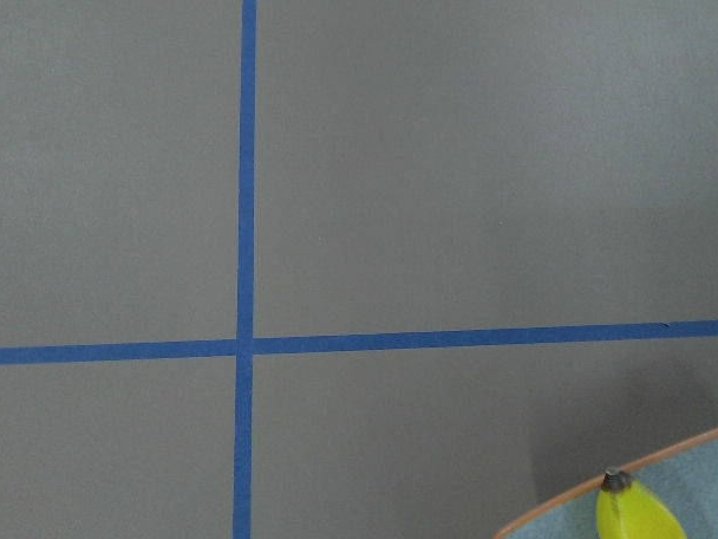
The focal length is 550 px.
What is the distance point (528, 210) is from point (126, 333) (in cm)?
27.1

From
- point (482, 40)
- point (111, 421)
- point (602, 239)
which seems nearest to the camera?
point (111, 421)

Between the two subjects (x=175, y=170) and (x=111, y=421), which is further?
(x=175, y=170)

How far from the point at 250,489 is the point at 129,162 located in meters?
0.224

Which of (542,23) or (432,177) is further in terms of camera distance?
(542,23)

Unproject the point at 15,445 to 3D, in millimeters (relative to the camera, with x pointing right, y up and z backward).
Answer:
(-201, -103, -323)

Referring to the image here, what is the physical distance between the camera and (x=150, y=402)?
1.087 ft

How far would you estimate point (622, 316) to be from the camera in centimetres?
35.2

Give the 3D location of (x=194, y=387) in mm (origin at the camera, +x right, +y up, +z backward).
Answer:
(-100, -71, -334)

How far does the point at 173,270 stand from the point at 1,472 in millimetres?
151

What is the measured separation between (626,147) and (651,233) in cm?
6.4

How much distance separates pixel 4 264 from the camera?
1.146ft

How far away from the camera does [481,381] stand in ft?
1.115

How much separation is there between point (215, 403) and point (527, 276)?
8.37 inches

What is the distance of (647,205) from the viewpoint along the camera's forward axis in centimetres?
37.2

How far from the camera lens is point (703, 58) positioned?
401mm

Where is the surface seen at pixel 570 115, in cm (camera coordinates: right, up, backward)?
(15.0, 10.9, -38.7)

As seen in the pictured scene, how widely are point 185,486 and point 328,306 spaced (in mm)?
134

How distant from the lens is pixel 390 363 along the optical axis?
0.341 meters

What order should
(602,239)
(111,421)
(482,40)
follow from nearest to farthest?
(111,421) < (602,239) < (482,40)

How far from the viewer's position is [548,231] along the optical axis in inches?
14.37

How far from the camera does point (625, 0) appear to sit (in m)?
0.412

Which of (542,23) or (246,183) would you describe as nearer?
(246,183)
